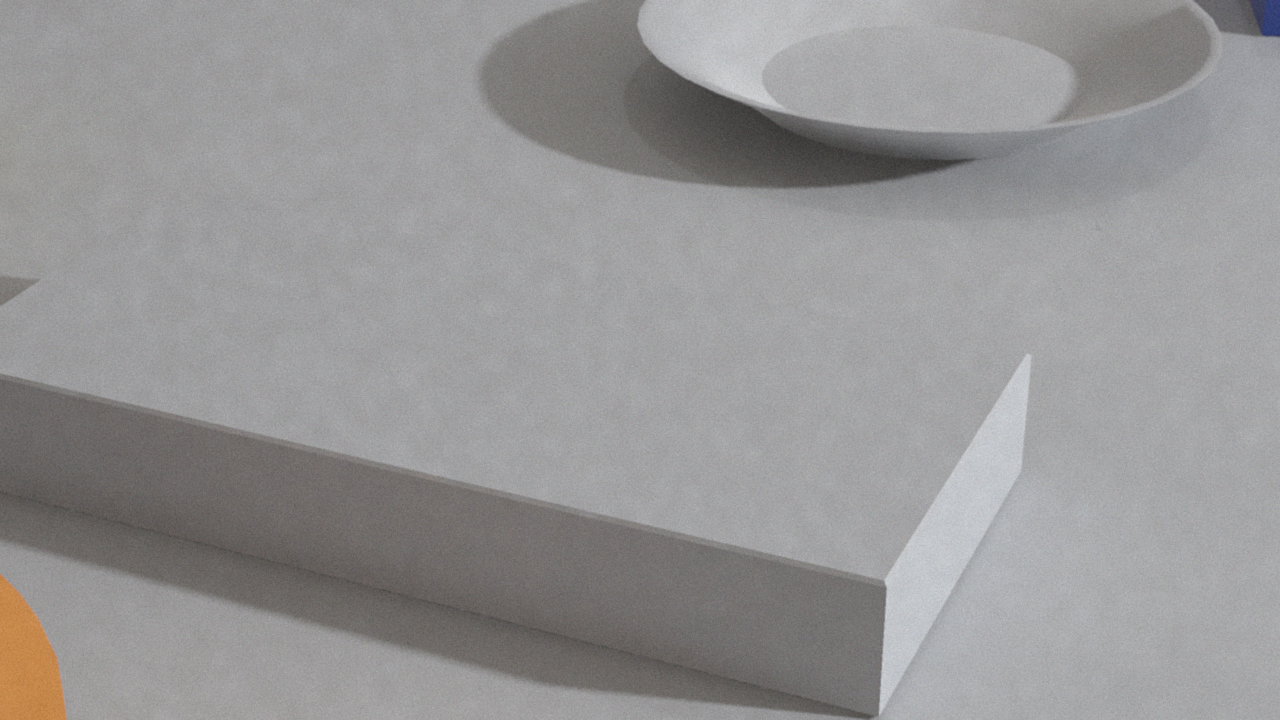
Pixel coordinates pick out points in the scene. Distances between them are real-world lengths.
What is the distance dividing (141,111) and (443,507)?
0.28 m

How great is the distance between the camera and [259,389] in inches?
18.25

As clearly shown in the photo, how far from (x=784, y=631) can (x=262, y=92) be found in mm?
330

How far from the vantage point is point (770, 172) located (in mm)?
635

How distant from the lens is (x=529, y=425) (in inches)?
17.75

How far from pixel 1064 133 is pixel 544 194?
14.5 centimetres

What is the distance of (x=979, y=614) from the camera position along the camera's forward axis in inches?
17.54

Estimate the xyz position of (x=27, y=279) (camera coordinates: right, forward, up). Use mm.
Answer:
(-152, 575, 20)

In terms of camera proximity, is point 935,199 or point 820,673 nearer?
point 820,673

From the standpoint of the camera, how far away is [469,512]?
43.4 centimetres

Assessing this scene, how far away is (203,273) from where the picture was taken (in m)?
0.51

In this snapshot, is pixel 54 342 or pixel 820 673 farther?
pixel 54 342

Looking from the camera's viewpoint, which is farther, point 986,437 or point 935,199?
point 935,199

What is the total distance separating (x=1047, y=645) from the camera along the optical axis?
43.6cm

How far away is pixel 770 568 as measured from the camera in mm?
411

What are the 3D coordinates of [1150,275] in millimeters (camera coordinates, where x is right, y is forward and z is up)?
(127, 578, 21)

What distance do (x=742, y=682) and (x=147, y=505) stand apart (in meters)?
0.13

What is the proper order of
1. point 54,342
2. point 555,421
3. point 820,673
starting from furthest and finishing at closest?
1. point 54,342
2. point 555,421
3. point 820,673

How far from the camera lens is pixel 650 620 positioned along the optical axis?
42.7 cm

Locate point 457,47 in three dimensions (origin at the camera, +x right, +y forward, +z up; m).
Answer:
(-0.057, 0.722, 0.097)

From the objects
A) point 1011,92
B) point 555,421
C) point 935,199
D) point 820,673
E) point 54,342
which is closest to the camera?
point 820,673

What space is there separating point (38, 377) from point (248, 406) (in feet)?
0.15

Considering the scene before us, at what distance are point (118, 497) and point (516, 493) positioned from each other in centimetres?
9.3
